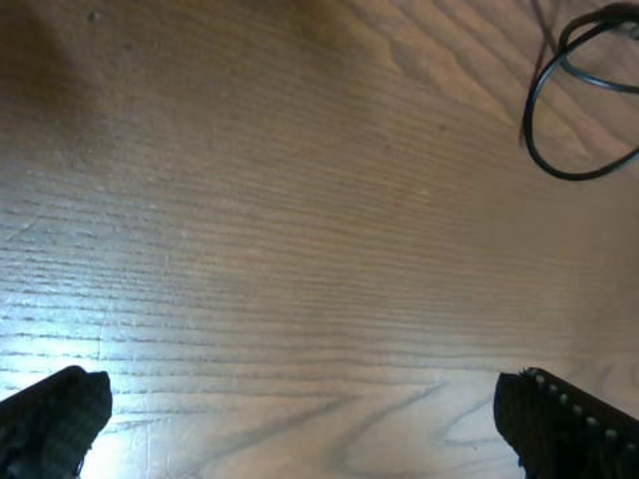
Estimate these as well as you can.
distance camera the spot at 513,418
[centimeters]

That's 10.0 centimetres.

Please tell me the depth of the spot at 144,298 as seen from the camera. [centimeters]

Roughly 17.6 centimetres.

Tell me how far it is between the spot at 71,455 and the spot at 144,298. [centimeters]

Just about 9.4 centimetres.

